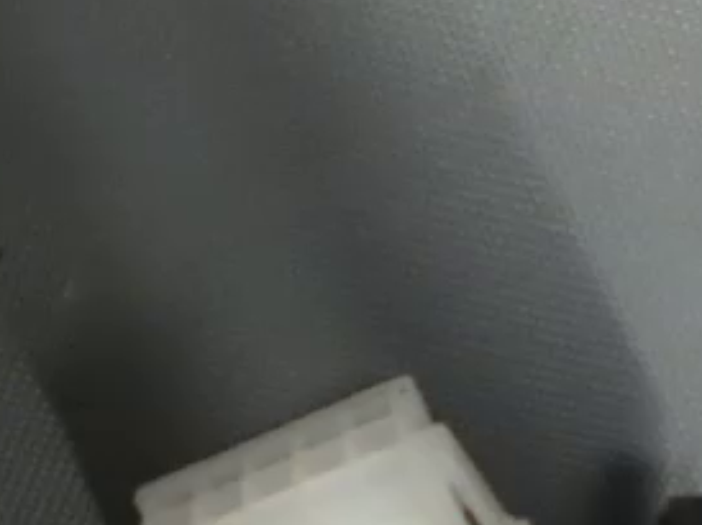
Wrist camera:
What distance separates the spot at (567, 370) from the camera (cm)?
12.0 cm.
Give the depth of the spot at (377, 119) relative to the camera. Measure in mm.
112 mm.
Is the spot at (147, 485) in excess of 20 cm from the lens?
No.
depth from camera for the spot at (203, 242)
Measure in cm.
11.4 cm.
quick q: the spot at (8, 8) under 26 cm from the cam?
Yes.
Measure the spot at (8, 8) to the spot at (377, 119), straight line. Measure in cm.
2.7 cm.
